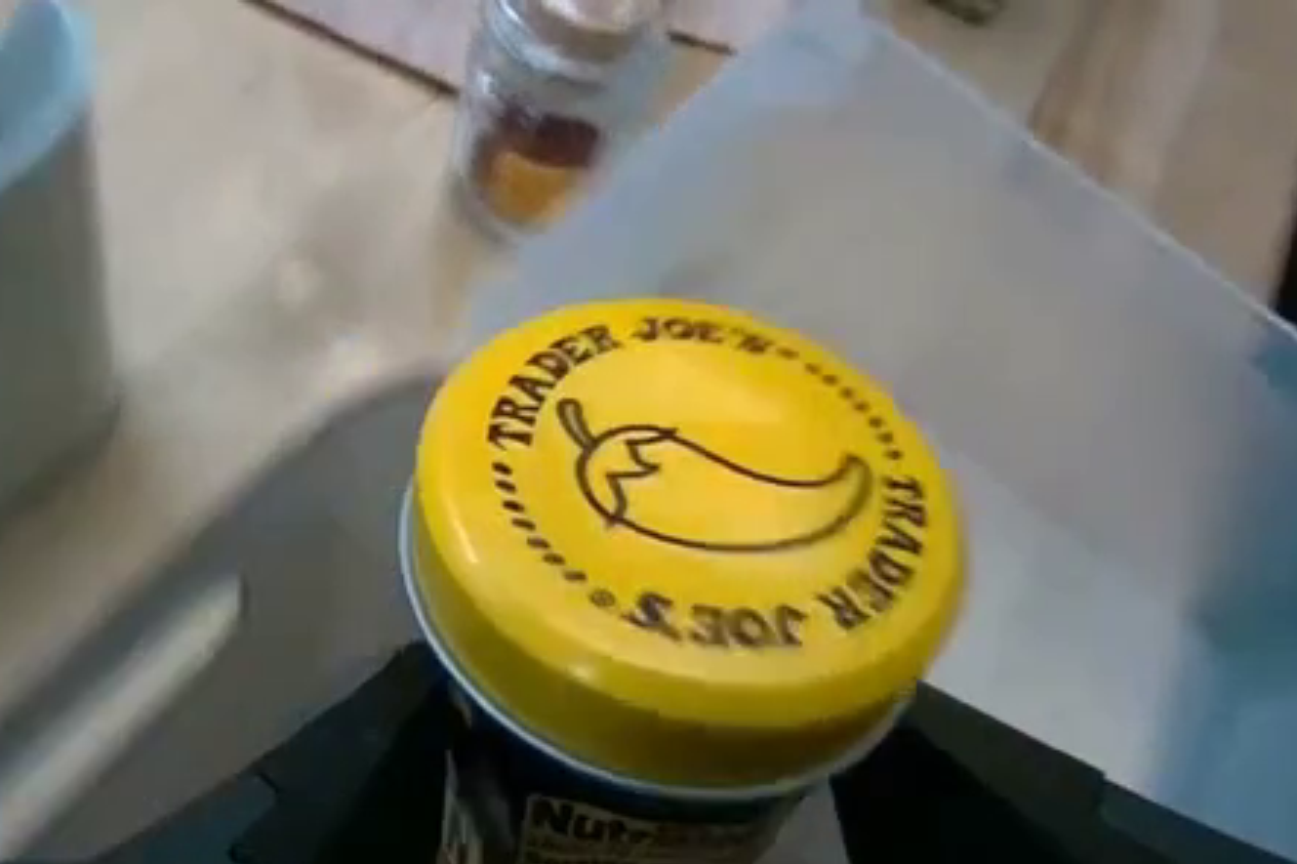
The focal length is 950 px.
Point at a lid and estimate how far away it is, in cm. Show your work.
Pixel: (683, 525)
Edge pixels: (414, 510), (960, 578)
Span in pixels = sqrt((960 - 414)^2 + (578 - 510)^2) = 550 px
Physical span: about 4.3 cm
Distance from the camera = focal length * physical span / span in pixels = 950 * 4.3 / 550 = 7.4 cm
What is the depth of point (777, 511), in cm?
7.5
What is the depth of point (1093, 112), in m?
0.29
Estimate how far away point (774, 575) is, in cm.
7.1
